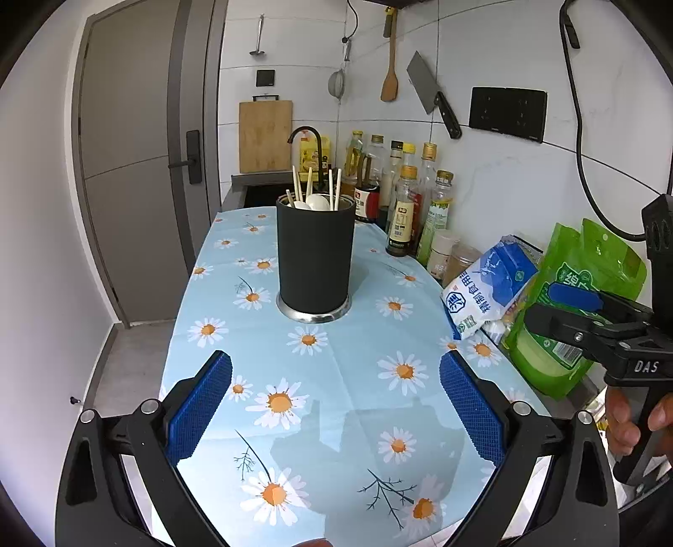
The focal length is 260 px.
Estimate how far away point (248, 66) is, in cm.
85.7
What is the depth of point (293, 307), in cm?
37.8
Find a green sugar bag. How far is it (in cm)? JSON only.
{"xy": [552, 359], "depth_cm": 24.8}
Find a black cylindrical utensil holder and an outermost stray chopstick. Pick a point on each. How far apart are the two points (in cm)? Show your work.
Black cylindrical utensil holder: at (314, 240), depth ≈ 31.3 cm
Outermost stray chopstick: at (337, 196), depth ≈ 36.6 cm
Difference in the image plane ≈ 7.9 cm
Depth difference = 36.6 - 31.3 = 5.3 cm
Straight-line distance = √(difference in the image plane² + depth difference²) = √(7.9² + 5.3²) = 9.5 cm
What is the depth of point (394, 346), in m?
0.34
